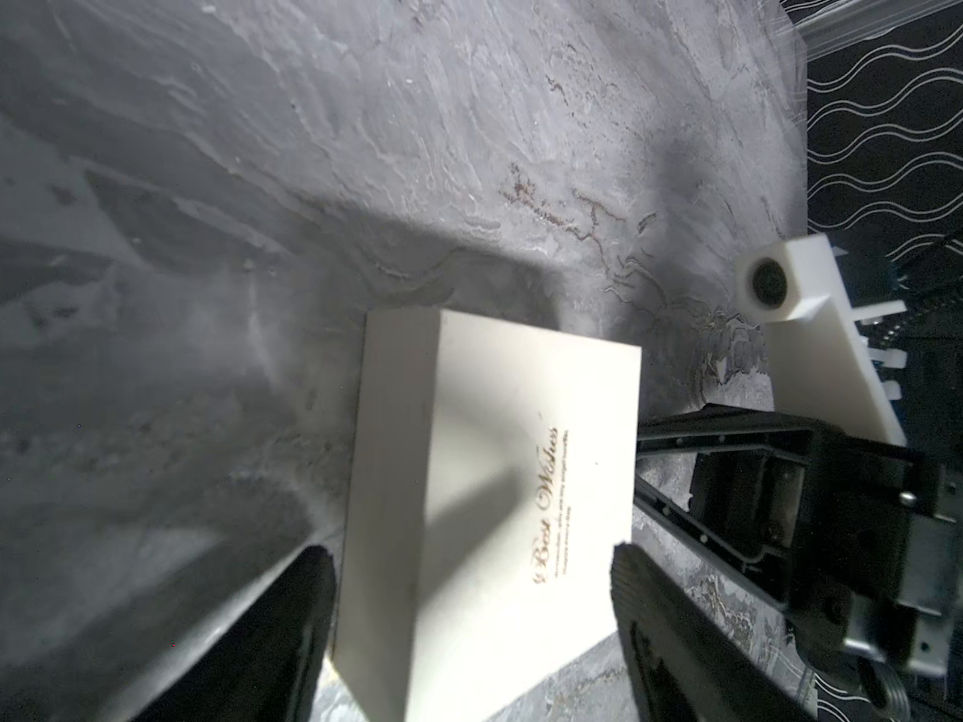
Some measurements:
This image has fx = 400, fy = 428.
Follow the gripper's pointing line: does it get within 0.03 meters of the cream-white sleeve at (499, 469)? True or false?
True
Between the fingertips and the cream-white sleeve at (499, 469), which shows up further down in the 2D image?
The fingertips
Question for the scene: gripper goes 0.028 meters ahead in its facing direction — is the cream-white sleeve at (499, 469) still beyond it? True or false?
False
